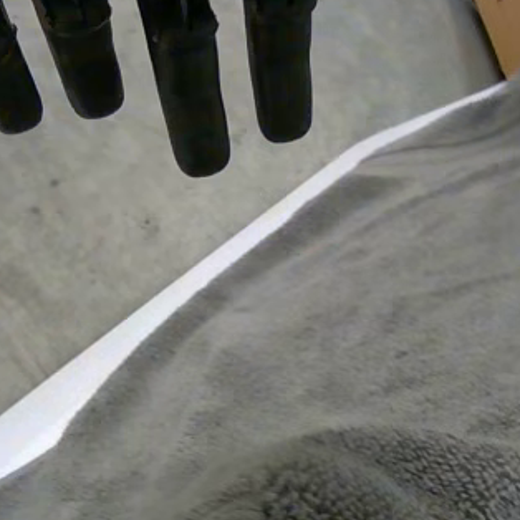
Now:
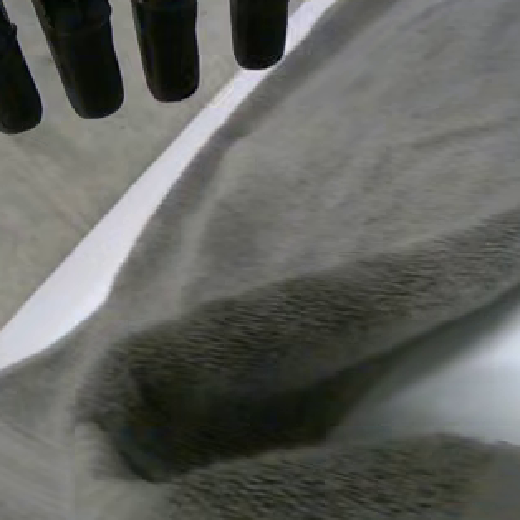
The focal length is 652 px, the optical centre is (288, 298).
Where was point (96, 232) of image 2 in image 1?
[50, 383]
